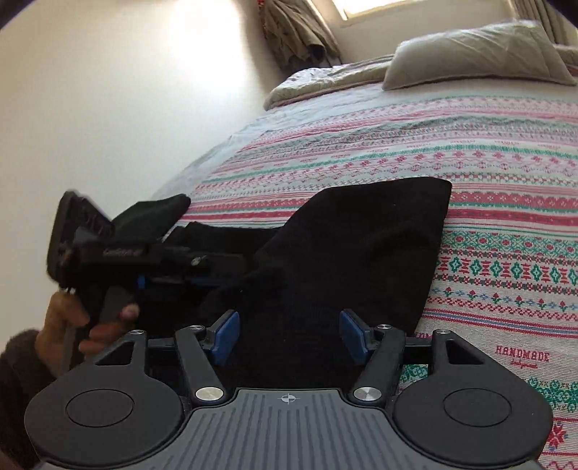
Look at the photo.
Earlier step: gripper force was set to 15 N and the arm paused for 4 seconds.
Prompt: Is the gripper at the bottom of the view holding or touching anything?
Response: Its fingers are at the dark cloth, but it isn't clear whether they are gripping it.

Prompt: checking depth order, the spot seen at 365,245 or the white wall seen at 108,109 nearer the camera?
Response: The spot seen at 365,245 sits closer.

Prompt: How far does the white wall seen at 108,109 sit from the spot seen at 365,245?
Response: Looks like 158.5 centimeters.

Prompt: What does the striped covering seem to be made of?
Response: Woven fabric

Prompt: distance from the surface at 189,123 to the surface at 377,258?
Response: Roughly 169.5 centimeters in a straight line.

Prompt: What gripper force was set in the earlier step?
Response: The gripper force was set to 15 N.

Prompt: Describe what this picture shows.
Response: A black gripper is in front of dark cloth on a bed with a colourful striped cover, with another black device and a hand at the left, and pale pillows and a curtain in the background.

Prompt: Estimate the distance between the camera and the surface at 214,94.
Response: Around 159.4 centimeters.

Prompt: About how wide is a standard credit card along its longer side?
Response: A standard credit card is about 8.6 cm along its longer side.

